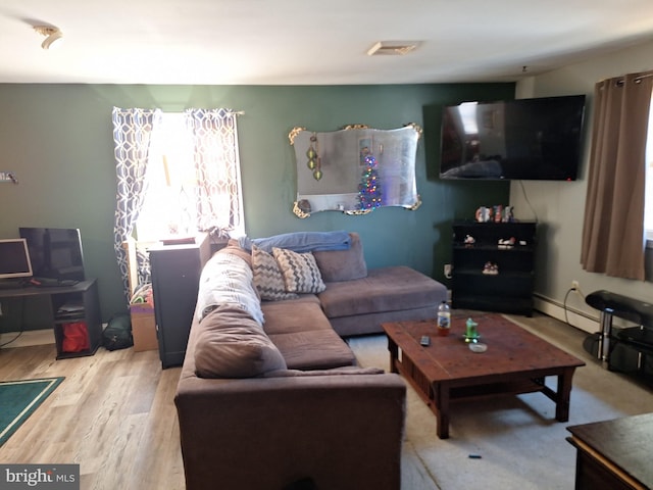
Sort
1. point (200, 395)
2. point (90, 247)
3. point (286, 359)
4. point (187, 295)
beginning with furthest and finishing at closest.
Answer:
point (90, 247) → point (187, 295) → point (286, 359) → point (200, 395)

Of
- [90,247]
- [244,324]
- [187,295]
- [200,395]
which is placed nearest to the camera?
[200,395]

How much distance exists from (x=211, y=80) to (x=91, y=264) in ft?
6.70

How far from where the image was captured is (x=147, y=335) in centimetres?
362

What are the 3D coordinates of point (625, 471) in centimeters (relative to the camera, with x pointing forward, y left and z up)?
(135, -96, -72)

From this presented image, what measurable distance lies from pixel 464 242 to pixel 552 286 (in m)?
0.93

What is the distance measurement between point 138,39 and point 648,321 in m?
3.78

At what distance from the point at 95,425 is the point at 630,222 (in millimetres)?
3955

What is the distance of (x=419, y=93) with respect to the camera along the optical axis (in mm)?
4379

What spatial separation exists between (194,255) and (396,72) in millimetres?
2358

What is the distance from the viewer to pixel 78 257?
360cm

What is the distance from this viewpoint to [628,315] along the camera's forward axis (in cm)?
294

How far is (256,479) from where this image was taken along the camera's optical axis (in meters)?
1.66

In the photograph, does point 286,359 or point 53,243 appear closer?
point 286,359

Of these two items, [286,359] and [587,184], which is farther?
[587,184]

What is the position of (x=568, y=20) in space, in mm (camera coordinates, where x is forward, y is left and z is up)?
(2494, -1433, 1324)

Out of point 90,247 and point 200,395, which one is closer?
point 200,395

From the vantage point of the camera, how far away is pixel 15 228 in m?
3.78

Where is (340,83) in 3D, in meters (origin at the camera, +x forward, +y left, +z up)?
(4.13, -0.13, 1.58)

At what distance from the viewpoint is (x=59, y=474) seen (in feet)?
6.99

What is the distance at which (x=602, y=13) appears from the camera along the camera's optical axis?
2.39m

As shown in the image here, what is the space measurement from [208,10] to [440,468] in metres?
2.57

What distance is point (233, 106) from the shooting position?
4023mm
